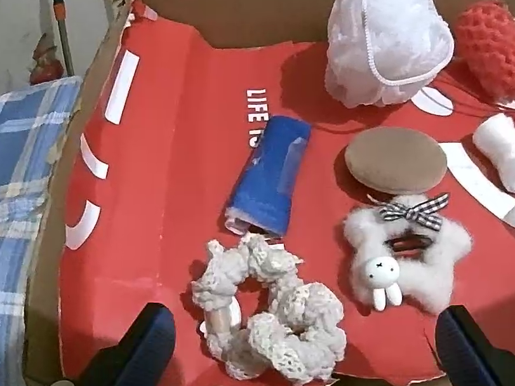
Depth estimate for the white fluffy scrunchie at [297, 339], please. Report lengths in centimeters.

12.5

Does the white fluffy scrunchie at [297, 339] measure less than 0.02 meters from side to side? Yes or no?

no

